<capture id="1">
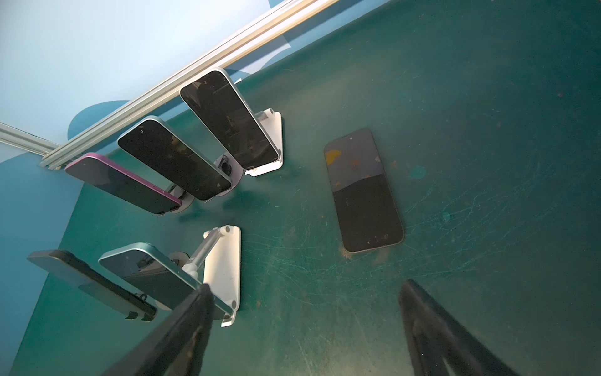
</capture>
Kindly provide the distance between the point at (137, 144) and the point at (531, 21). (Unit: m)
0.517 m
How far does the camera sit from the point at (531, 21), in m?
0.261 m
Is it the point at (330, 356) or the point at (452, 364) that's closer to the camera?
The point at (452, 364)
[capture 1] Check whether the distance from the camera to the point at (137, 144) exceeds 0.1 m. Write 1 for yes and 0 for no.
1
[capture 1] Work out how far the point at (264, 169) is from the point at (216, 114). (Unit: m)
0.109 m
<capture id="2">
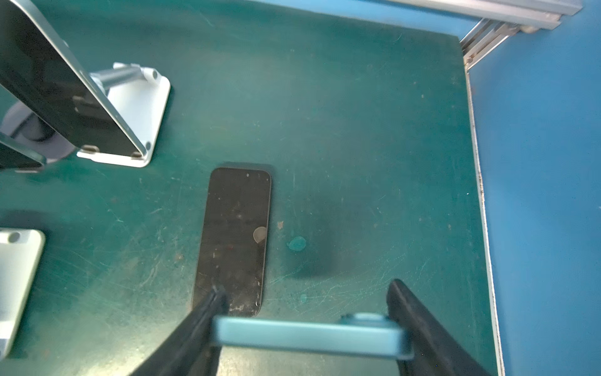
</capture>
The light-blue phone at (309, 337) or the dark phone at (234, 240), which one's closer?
The light-blue phone
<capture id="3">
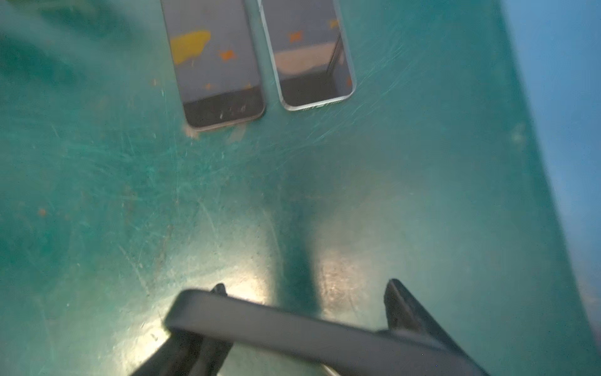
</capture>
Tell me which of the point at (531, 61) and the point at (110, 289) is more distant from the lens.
The point at (531, 61)
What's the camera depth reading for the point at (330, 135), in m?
0.200 m
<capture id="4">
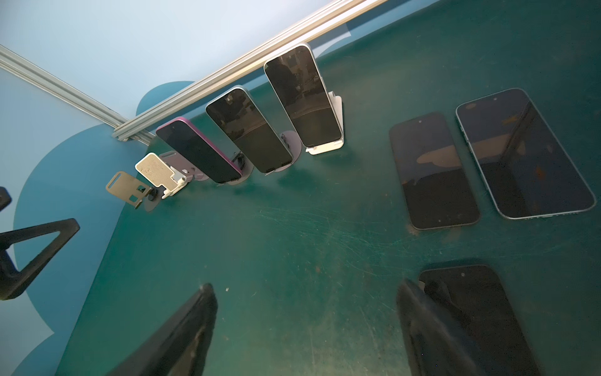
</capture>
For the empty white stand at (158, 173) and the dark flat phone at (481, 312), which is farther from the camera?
The empty white stand
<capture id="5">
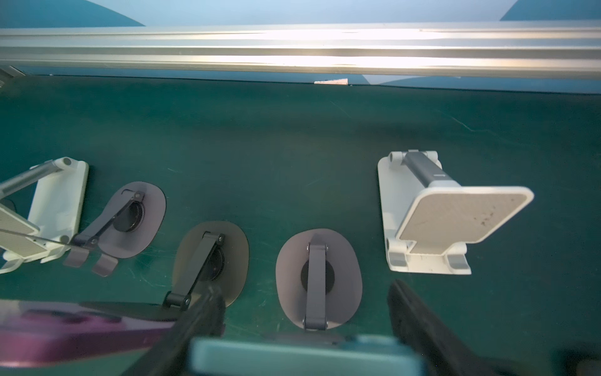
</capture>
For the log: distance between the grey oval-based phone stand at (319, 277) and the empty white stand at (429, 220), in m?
0.098 m
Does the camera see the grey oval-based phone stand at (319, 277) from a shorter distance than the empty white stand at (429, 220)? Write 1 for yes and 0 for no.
0
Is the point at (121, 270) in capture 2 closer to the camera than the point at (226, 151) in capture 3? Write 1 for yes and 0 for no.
0
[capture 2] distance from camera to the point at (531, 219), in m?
0.258 m
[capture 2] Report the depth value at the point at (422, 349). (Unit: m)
0.066 m
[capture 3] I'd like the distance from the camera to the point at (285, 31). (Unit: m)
0.198 m
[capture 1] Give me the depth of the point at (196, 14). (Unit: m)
0.397 m
